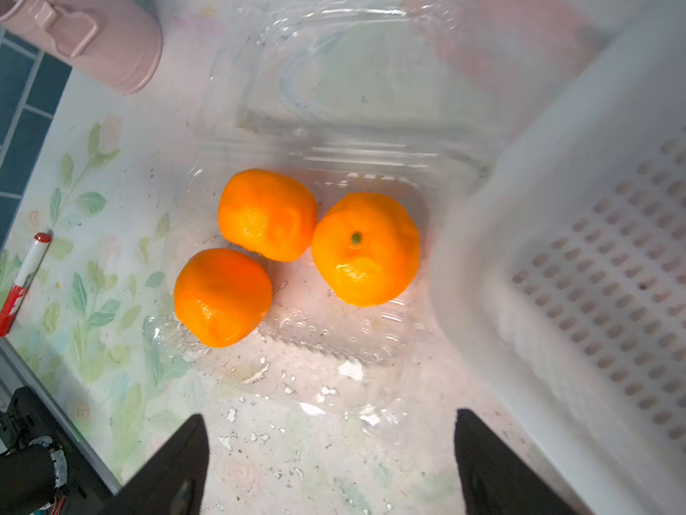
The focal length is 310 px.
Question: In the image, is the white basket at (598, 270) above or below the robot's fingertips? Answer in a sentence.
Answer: The white basket at (598, 270) appears above the robot's fingertips in the image.

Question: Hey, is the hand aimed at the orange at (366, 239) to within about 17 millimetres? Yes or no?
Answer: No.

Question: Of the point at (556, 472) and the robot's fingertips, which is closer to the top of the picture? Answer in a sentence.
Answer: The robot's fingertips are nearer the top of the picture than the point at (556, 472).

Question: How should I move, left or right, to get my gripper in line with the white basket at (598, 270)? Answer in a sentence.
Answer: To reach the white basket at (598, 270), the hand has to go right.

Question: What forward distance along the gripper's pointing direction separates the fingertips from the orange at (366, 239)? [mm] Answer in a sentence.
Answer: Only counting the approach direction, the orange at (366, 239) is forward of the fingertip plane by 122 millimetres.

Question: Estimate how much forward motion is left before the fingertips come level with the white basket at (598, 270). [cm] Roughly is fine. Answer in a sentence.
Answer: The approach depth from the fingertips to the white basket at (598, 270) is about 12 centimetres.

